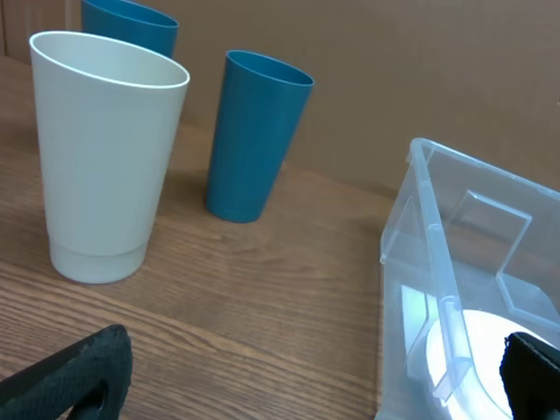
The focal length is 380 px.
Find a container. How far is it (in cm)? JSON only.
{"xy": [506, 257], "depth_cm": 51.1}
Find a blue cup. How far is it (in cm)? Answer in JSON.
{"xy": [267, 88], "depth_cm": 33.7}
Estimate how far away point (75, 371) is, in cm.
7.4
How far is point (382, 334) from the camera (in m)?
0.342
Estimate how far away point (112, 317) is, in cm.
27.0
